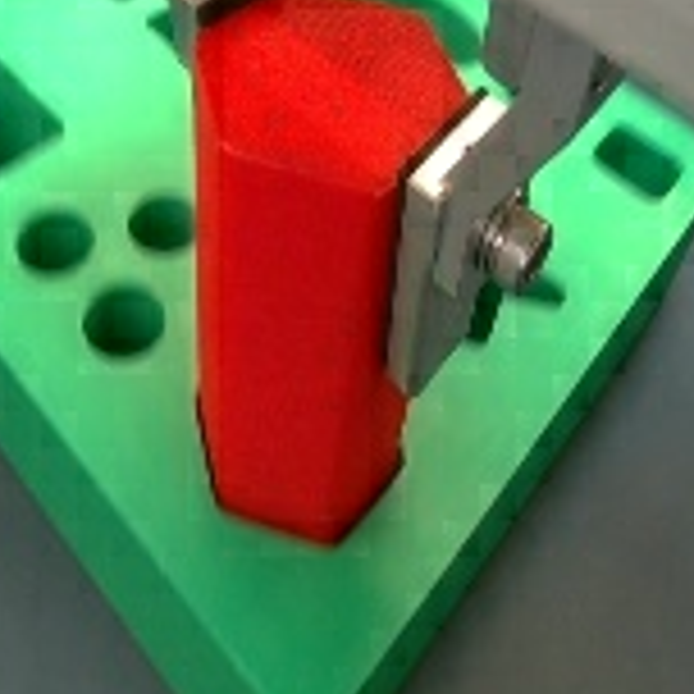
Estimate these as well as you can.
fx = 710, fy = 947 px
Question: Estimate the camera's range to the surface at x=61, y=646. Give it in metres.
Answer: 0.181

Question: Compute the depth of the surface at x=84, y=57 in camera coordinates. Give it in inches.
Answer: 9.4

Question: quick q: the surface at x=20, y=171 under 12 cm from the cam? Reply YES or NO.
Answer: NO

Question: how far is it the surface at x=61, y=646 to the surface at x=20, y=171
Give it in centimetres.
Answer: 10.3

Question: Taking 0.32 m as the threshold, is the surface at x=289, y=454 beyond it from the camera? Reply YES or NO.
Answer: NO

